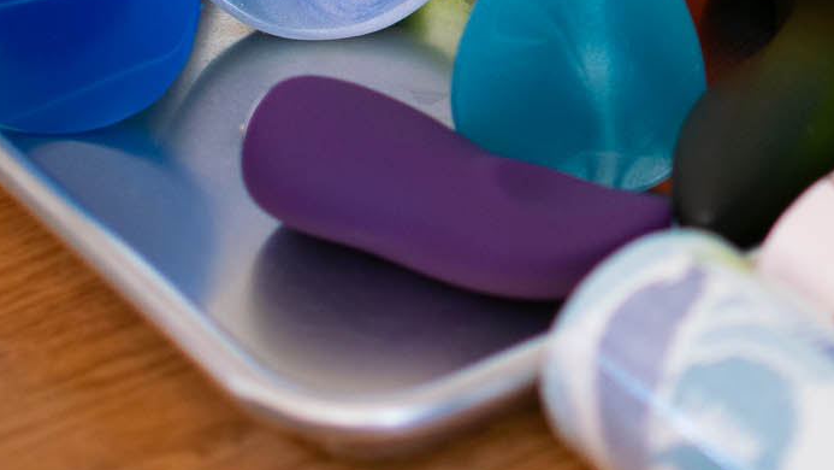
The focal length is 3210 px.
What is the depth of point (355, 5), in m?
0.703
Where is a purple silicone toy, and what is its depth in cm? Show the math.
Pixel: (427, 193)
Opposite edges: (244, 135), (663, 227)
Size in the image = sqrt((663 - 244)^2 + (227 - 135)^2) = 429 px
Actual size ≈ 8.3 cm
Distance from the camera = focal length * actual size / size in the image = 3210 * 8.3 / 429 = 62.1 cm
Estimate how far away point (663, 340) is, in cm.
57.5
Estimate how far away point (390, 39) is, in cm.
71.9
